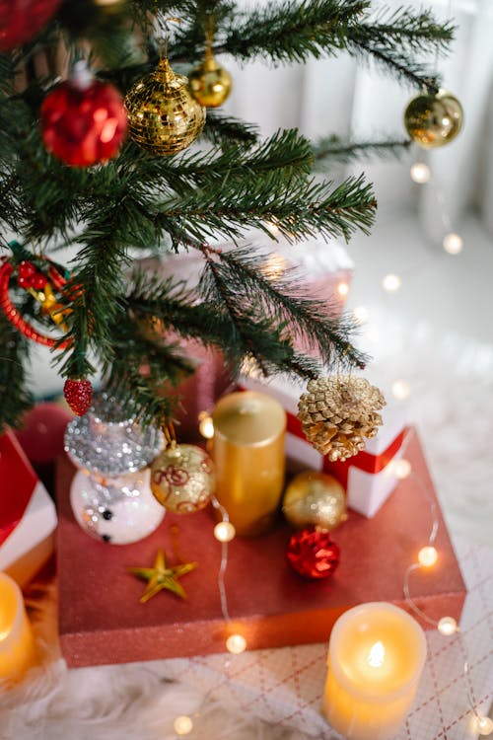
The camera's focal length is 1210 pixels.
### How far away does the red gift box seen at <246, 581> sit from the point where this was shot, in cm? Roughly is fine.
111 centimeters

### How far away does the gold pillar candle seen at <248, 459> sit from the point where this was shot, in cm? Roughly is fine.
109 centimeters

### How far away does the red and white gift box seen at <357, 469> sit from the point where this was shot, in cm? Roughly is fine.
113 centimeters

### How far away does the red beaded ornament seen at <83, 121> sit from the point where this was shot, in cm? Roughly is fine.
72 centimeters

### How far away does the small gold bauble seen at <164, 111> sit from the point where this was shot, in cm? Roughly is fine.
87 centimeters

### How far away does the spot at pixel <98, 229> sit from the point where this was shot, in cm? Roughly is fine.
88 centimeters

